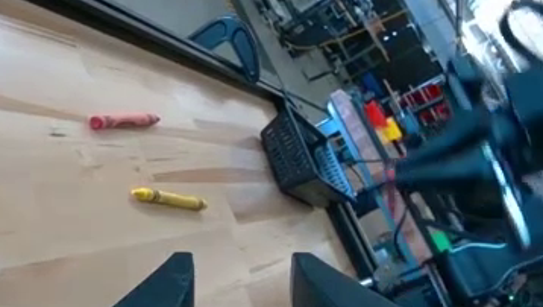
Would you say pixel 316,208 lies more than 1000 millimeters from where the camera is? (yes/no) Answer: No.
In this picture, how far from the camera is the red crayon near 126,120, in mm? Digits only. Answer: 363
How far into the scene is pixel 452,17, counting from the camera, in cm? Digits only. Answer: 460.2
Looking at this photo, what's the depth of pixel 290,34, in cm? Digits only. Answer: 517.8
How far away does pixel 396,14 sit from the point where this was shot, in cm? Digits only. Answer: 478.6
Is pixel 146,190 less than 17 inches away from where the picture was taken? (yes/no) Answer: Yes.
